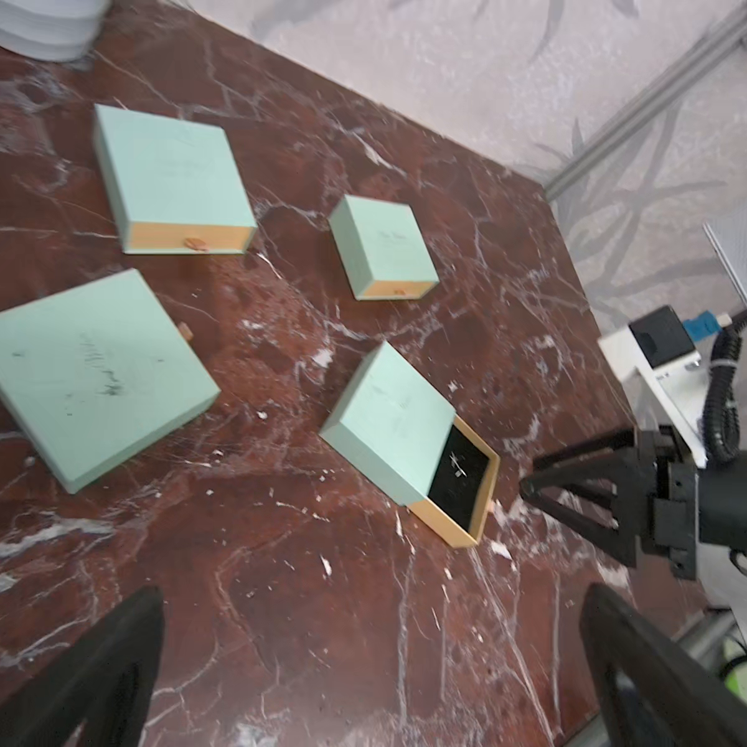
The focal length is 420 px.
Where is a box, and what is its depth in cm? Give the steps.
Pixel: (93, 369)
Opposite edges: (44, 297), (145, 446)
Span in the image = sqrt((145 - 44)**2 + (446 - 297)**2) = 180 px
True span ~ 9.5 cm
Distance = focal length * true span / span in the image = 420 * 9.5 / 180 = 22.2 cm
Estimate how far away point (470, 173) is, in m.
0.664
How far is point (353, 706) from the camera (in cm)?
27.9
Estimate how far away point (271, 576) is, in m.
0.281
